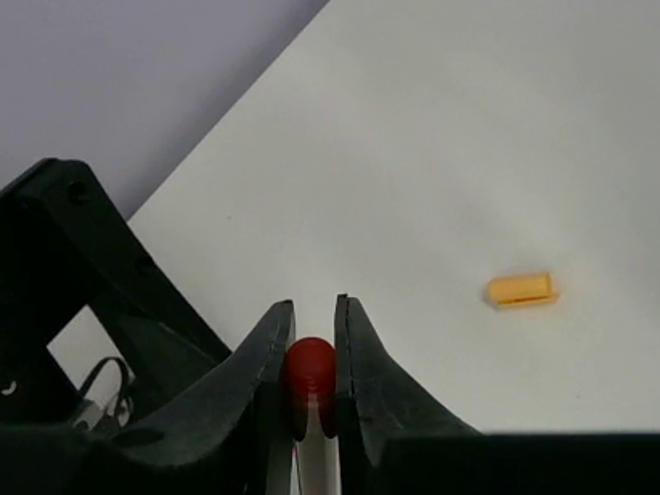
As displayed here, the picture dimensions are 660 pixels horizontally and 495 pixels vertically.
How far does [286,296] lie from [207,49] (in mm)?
264

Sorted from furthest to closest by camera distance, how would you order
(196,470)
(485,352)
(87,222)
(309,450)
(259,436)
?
(485,352) → (87,222) → (309,450) → (259,436) → (196,470)

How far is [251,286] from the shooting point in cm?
54.1

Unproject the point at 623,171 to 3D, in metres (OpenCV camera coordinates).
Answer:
(0.195, -0.051, 0.415)

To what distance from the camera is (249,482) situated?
7.1cm

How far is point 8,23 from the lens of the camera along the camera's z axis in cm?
50.6

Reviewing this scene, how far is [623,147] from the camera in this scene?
42.1 cm

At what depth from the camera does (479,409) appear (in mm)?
410

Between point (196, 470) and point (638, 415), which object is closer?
point (196, 470)

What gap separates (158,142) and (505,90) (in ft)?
1.16

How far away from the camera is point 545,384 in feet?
1.29

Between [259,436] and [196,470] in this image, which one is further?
[259,436]

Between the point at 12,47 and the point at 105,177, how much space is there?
0.531 feet

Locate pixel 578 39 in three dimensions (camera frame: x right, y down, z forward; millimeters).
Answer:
(187, -156, 467)

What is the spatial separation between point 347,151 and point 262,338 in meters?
0.44

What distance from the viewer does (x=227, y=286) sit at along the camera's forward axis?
556 mm

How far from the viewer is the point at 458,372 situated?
0.42 m

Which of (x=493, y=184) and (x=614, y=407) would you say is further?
(x=493, y=184)

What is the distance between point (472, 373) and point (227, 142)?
0.34 metres

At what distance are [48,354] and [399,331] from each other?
281 millimetres

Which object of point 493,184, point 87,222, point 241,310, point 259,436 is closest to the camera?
point 259,436

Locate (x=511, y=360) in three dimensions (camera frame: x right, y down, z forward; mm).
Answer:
(117, 73, 410)

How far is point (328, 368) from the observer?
0.13 meters
